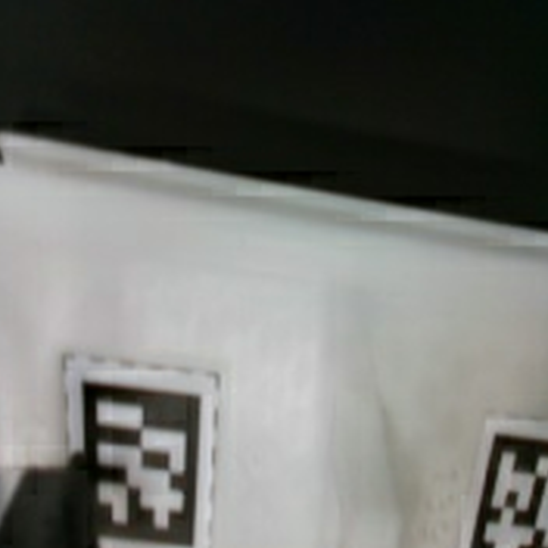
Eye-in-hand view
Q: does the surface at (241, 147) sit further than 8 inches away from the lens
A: no
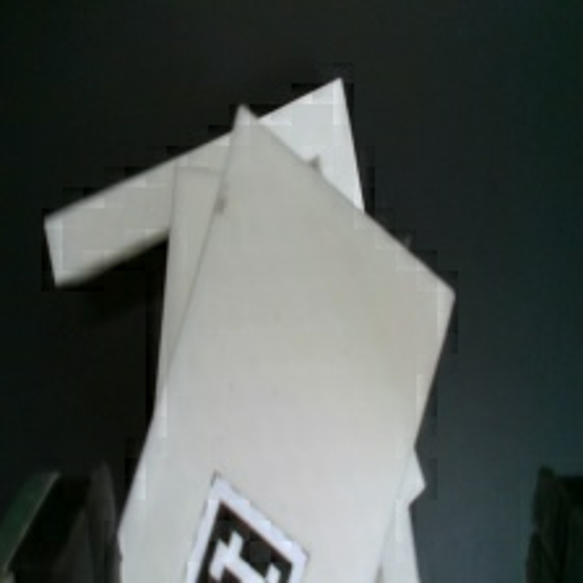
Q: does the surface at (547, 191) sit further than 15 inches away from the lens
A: no
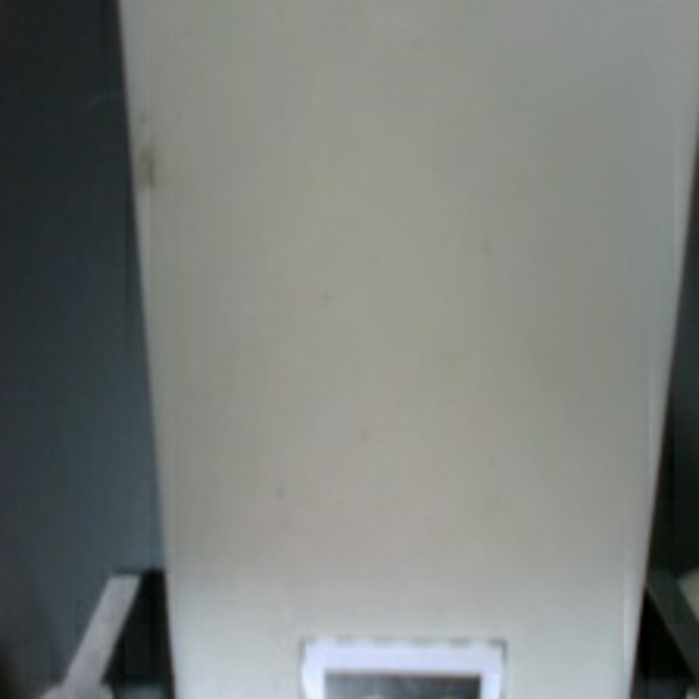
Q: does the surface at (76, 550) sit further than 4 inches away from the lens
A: yes
